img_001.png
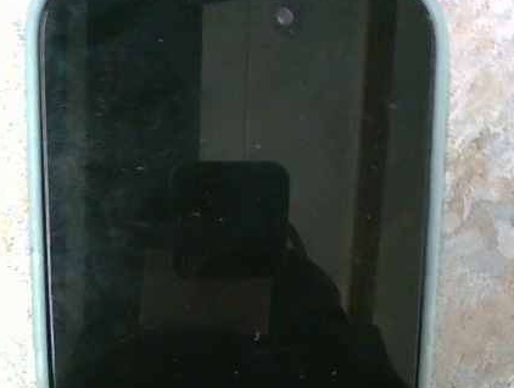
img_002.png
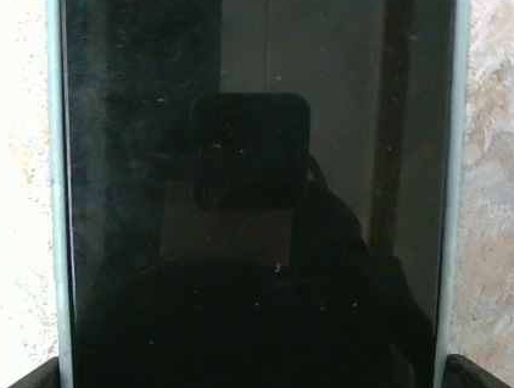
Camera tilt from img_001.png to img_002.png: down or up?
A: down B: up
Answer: A
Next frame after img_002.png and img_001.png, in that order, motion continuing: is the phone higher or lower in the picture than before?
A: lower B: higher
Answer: A
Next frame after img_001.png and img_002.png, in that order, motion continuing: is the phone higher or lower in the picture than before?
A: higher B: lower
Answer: A
